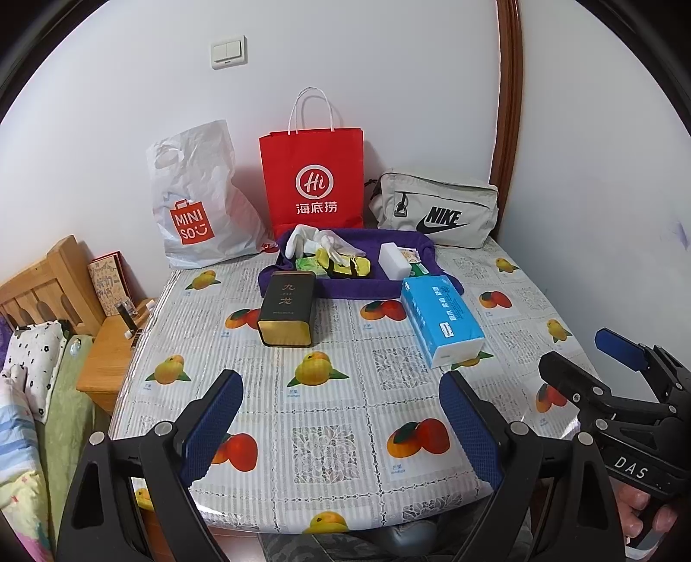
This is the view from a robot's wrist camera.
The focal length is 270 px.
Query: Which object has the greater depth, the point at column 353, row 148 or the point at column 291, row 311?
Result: The farther one is the point at column 353, row 148.
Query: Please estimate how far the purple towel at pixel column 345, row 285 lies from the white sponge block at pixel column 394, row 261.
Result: Approximately 10.6cm.
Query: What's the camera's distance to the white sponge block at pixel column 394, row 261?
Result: Approximately 49.7cm.
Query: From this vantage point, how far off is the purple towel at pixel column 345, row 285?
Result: Roughly 48.2cm from the viewpoint.
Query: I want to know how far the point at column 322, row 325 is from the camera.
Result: 45.0cm.
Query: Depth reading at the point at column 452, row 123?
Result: About 60.8cm.
